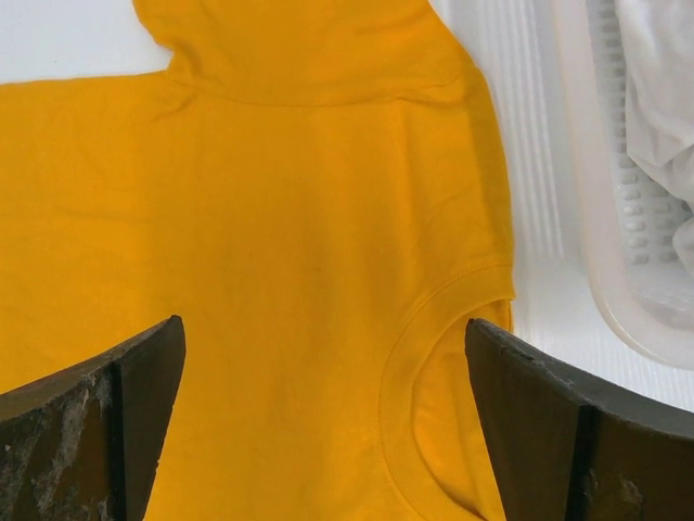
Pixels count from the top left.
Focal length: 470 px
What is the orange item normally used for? Wearing as clothing
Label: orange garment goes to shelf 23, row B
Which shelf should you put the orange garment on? The orange garment should go on shelf 23.
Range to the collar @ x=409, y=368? 28.0 centimetres
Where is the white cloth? The white cloth is in the white plastic basket next to the orange garment.
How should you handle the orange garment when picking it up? Grip a fold of the fabric gently and lift it slowly so it doesn't snag or stretch.
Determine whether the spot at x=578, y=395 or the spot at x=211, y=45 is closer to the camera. the spot at x=578, y=395
